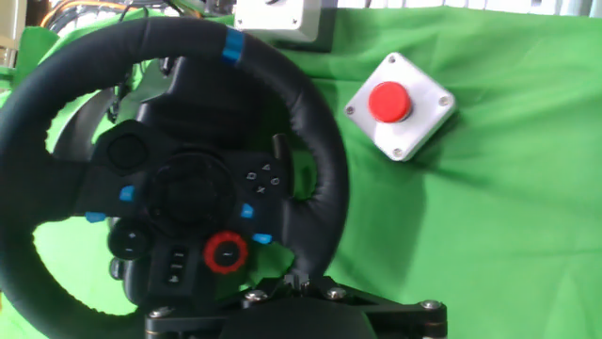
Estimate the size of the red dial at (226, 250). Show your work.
Physical span ≈ 3.5 cm
Opposite edges: (209, 268), (241, 237)
Span in pixels = √((241 - 209)² + (268 - 237)²) = 45 px
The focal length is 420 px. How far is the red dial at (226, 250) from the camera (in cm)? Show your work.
Distance from the camera = focal length · physical span / span in pixels = 420 · 3.5 / 45 = 32.7 cm
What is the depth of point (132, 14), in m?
0.558
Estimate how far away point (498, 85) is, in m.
0.395
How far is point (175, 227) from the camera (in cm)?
33.8
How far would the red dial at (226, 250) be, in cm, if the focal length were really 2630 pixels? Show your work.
Distance from the camera = focal length · physical span / span in pixels = 2630 · 3.5 / 45 = 204.6 cm
